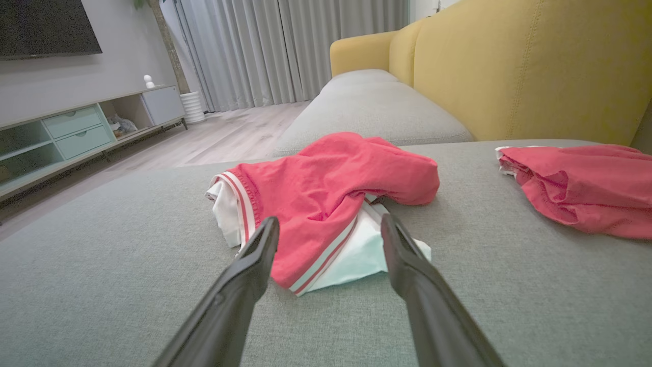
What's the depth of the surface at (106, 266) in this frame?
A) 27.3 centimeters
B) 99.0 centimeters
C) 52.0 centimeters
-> A
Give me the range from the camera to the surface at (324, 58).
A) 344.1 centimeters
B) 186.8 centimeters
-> A
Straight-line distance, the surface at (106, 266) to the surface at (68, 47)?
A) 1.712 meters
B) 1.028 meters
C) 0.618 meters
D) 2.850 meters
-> D
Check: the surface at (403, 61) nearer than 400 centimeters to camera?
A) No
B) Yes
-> B
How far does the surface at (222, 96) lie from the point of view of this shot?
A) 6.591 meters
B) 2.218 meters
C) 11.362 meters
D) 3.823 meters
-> D
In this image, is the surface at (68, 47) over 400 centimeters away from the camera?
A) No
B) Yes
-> A
